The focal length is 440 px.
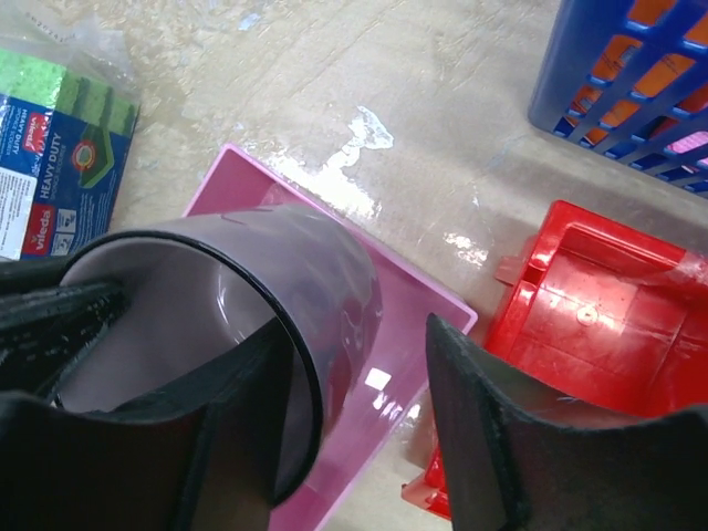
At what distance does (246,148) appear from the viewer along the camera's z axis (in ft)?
0.95

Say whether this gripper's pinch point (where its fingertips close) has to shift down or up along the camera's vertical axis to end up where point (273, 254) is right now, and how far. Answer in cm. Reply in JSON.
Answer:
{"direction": "up", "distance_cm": 2.3}

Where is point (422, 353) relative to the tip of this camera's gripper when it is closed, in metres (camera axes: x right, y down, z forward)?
(0.038, 0.033, 0.123)

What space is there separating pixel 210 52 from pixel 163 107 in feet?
0.17

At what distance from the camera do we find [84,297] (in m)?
0.12

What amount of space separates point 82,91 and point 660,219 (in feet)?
1.15

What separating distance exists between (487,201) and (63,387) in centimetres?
23.0

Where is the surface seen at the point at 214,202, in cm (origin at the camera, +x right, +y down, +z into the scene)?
(-8.0, -3.7, 23.4)

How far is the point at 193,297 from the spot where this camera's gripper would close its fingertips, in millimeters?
65

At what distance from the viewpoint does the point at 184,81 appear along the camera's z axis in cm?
29.6

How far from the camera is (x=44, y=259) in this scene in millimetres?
122

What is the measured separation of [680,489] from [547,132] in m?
0.25

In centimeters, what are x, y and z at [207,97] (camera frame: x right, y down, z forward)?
(-10.6, -11.9, 29.4)

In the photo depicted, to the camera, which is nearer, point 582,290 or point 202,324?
point 202,324

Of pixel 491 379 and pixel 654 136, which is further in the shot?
pixel 654 136

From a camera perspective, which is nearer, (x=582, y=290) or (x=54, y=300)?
(x=54, y=300)

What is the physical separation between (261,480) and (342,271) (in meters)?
0.07

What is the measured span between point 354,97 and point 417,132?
0.153 ft

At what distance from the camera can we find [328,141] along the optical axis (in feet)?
0.92

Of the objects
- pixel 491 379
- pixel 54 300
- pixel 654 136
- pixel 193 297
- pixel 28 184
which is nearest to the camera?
pixel 491 379

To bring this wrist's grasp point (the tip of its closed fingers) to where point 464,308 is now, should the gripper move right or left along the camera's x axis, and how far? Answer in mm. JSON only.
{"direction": "right", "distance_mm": 48}

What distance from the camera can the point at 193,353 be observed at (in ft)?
0.55

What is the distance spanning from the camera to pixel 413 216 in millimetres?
274

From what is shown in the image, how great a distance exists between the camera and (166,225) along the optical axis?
0.372ft

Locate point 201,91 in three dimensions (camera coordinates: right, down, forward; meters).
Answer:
(-0.110, -0.123, 0.294)

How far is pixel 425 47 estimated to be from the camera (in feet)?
0.89

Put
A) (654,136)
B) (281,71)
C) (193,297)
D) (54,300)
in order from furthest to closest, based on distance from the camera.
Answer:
(281,71), (654,136), (193,297), (54,300)
